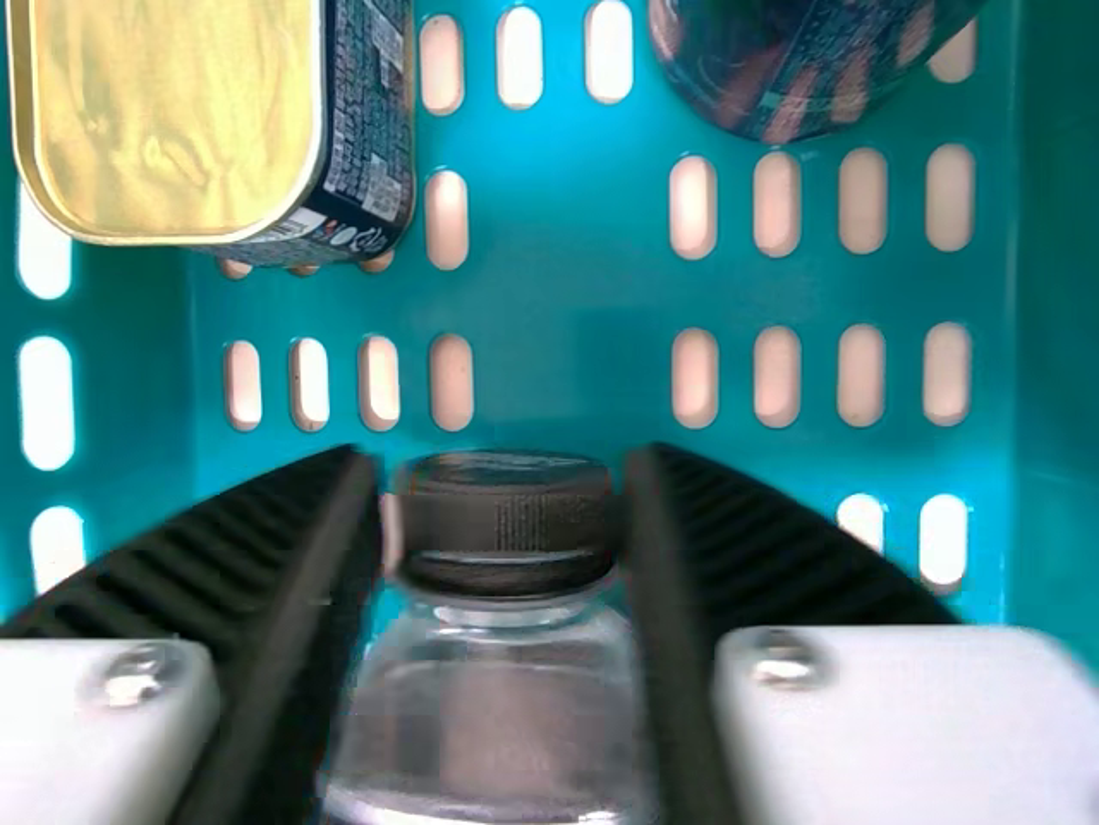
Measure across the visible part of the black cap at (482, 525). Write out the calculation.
Real size ≈ 3.3 cm
Opposite edges: (404, 525), (610, 525)
Size in the image = 610 - 404 = 206 px
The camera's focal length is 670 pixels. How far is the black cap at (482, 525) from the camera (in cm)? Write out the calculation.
Depth = focal length * real size / size in the image = 670 * 3.3 / 206 = 10.7 cm
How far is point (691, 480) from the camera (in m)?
0.113
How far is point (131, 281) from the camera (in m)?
0.150
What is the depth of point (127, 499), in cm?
15.0
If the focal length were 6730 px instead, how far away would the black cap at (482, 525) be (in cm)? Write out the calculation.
Depth = focal length * real size / size in the image = 6730 * 3.3 / 206 = 107.8 cm
